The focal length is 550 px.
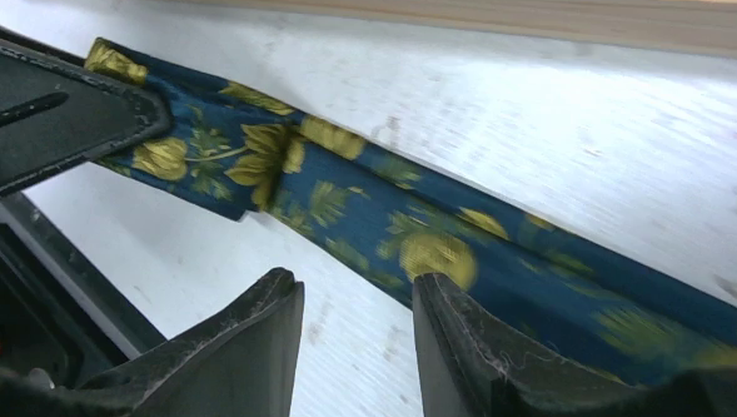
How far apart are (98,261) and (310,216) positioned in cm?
16.3

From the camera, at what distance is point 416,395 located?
20.4 cm

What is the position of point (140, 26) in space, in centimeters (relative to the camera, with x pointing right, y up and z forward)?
(-11.9, 9.5, 28.3)

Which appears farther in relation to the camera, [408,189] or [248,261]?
[248,261]

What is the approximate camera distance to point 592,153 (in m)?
0.170

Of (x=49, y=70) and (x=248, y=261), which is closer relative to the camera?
(x=49, y=70)

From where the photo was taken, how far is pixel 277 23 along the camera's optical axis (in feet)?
0.770

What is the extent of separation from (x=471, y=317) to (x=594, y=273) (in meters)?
0.079

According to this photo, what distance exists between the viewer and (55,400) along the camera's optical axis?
0.038 metres

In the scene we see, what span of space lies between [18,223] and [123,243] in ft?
0.410

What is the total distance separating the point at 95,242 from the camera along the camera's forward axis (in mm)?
309

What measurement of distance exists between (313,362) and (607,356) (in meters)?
0.119

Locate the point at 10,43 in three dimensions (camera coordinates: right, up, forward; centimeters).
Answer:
(-12.1, 5.6, 18.2)

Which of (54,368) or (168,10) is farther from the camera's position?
(54,368)

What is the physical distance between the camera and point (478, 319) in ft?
0.336

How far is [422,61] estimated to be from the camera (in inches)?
7.86

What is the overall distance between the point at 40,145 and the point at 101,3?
145mm

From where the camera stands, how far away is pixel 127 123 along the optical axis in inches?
7.99

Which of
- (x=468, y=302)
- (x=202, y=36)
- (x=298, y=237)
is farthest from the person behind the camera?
(x=202, y=36)

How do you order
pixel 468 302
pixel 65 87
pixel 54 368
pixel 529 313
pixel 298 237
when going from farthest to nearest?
pixel 54 368, pixel 298 237, pixel 65 87, pixel 529 313, pixel 468 302

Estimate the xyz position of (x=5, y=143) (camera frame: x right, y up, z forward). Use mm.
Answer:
(-127, 23, 189)

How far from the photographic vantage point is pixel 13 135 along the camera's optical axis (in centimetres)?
18.9

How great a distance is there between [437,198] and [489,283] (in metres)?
0.036
